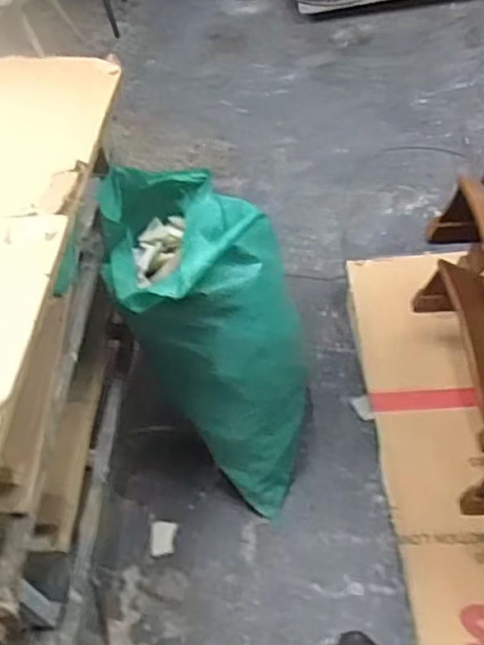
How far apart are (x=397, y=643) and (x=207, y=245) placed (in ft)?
2.881

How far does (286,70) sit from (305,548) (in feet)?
6.541

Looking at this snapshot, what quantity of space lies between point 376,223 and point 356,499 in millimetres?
924

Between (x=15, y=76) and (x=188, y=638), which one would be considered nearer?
(x=15, y=76)

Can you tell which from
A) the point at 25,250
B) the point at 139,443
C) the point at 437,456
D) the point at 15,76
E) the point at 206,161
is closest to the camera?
the point at 25,250

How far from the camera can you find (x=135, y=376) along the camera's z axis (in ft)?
5.358

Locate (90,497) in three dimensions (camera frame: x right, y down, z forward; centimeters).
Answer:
(-30.1, 33.6, 135.6)

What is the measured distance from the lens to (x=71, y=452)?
1.352 metres

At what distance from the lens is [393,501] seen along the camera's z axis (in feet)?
4.964

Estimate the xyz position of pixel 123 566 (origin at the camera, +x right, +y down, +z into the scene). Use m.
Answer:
(-0.274, 0.544, 1.597)

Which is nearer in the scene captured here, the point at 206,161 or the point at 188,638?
the point at 188,638

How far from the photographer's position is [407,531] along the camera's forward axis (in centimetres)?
147.9

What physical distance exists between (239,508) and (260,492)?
0.076 meters

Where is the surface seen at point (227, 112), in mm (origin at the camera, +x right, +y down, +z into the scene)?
(-59, -869, 2612)

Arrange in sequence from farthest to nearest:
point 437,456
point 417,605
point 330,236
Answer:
1. point 330,236
2. point 437,456
3. point 417,605

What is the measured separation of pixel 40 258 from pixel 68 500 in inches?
20.40

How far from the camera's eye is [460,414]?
5.296 ft

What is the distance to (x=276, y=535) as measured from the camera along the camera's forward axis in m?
1.610

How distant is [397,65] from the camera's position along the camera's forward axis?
268.5 cm

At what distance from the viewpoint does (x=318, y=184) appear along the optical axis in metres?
2.281

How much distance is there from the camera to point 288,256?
209.7 cm

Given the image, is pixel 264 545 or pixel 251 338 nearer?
pixel 251 338

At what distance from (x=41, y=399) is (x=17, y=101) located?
0.582 m
